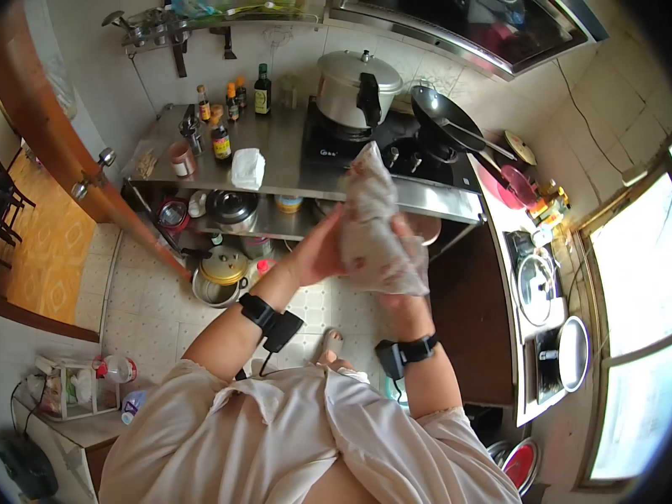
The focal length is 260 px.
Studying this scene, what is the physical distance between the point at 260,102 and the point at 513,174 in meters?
1.270

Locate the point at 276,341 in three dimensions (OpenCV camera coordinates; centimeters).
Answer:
(-9.0, 13.7, 37.2)

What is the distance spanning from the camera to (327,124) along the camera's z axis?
0.874m

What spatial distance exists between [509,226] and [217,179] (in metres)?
1.268

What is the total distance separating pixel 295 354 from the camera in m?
1.373

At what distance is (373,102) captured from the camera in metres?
0.595

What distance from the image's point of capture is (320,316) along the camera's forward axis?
1473 millimetres

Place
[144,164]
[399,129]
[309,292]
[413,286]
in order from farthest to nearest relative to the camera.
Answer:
[309,292]
[399,129]
[144,164]
[413,286]

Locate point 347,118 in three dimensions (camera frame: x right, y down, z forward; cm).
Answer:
(4.8, -46.8, 82.3)

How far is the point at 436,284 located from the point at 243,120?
127.0 cm

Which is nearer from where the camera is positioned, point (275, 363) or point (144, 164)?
point (144, 164)

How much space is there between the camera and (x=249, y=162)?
2.515 ft

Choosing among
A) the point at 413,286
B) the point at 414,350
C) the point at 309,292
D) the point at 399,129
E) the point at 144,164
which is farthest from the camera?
the point at 309,292

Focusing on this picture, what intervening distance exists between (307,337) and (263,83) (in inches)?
51.21

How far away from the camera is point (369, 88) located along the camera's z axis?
60.9 centimetres

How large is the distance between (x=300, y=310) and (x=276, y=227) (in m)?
0.489

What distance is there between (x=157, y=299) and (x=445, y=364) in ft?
4.983

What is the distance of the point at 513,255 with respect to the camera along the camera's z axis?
0.928 metres

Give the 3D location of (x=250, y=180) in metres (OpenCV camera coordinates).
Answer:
(-0.270, -0.230, 0.770)

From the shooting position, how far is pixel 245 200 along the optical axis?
1.001 metres

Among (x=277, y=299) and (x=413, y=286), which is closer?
(x=413, y=286)

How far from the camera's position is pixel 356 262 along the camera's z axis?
39.7 cm
